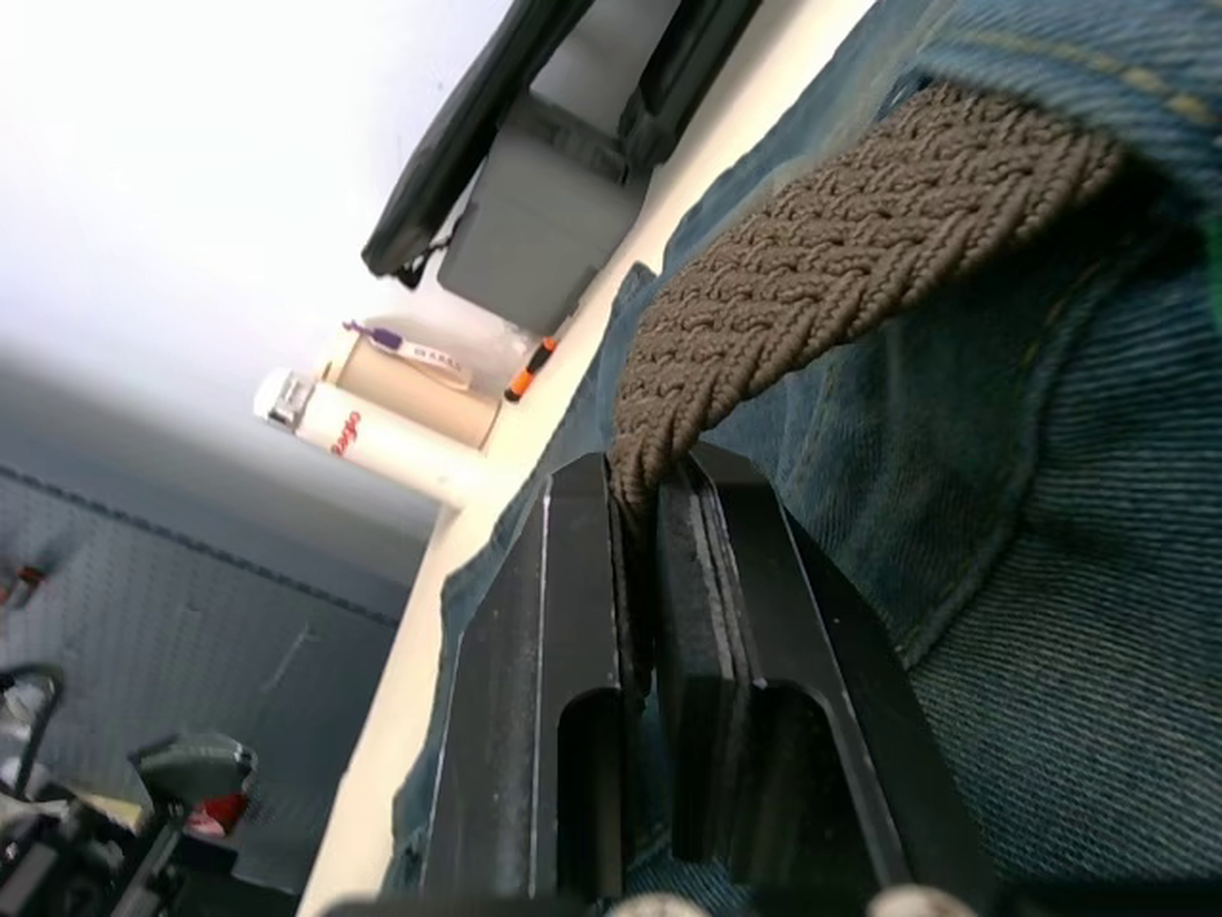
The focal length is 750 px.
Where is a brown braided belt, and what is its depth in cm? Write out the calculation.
Position in the image: (860, 251)
Endpoints: (614, 415), (1046, 113)
Span in the image = √((1046 − 614)² + (415 − 113)²) = 527 px
Real span ≈ 4.9 cm
Depth = focal length × real span ÷ span in the image = 750 × 4.9 ÷ 527 = 7.0 cm
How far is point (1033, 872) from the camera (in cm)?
7.5
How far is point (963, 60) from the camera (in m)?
0.07
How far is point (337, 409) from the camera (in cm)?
75.1
